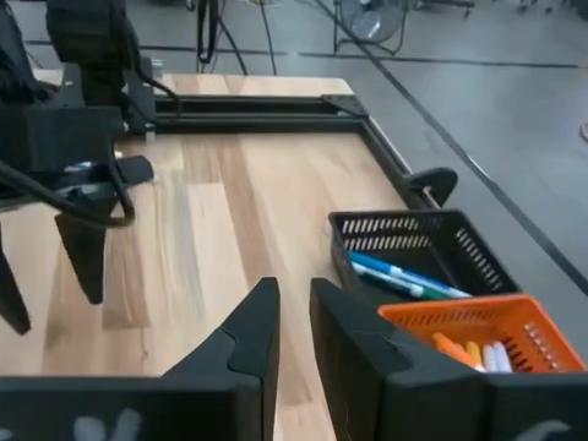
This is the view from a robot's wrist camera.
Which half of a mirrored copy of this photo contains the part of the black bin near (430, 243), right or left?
Left
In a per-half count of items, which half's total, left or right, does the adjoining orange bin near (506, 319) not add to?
Left
